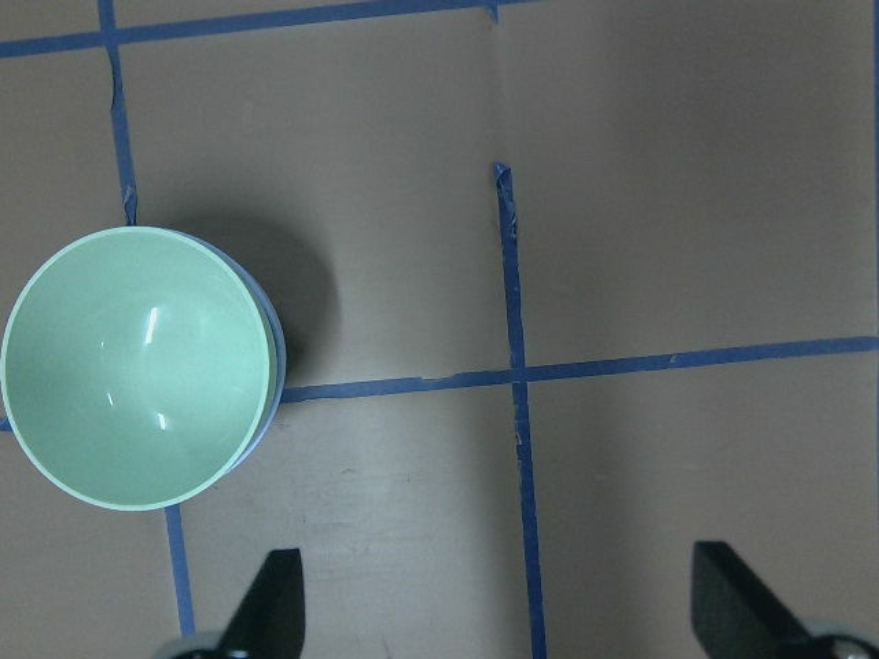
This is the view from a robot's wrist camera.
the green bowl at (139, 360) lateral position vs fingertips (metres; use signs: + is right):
-0.21
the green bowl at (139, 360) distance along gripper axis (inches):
10
